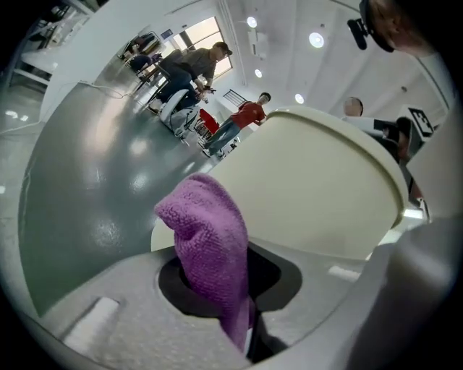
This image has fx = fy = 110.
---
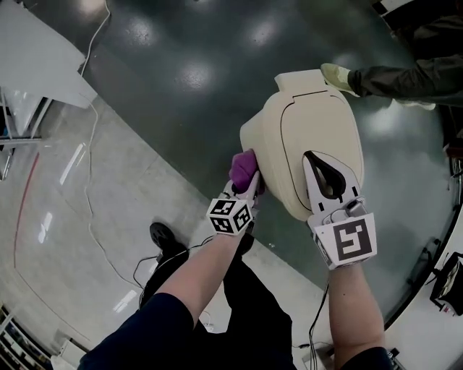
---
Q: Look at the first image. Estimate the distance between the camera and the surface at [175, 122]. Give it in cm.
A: The surface at [175, 122] sits about 94 cm away.
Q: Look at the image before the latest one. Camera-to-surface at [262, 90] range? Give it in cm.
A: Its depth is about 573 cm.
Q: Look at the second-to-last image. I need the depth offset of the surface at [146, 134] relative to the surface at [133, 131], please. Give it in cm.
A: About 11 cm further away.
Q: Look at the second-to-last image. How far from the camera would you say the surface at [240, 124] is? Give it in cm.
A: Roughly 182 cm.
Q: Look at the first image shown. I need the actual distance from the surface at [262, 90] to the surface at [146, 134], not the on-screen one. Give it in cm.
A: Around 825 cm.
